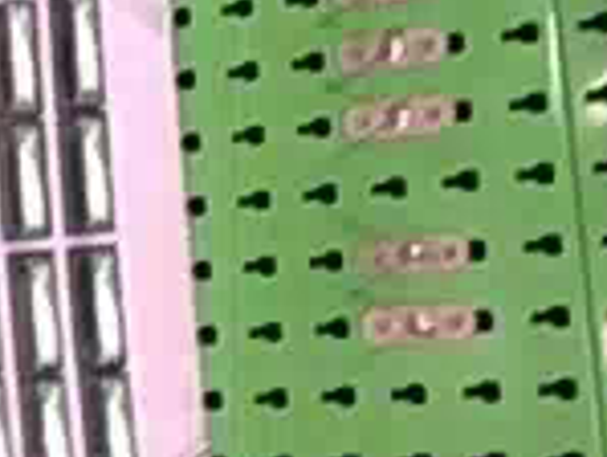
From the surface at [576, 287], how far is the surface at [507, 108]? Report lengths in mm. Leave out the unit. 131
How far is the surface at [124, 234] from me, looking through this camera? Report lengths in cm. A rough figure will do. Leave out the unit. 53
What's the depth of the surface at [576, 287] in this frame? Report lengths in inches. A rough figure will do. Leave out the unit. 25
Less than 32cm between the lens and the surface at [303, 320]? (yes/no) no
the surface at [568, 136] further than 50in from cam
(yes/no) no
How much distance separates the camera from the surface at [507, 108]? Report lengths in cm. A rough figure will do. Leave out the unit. 65
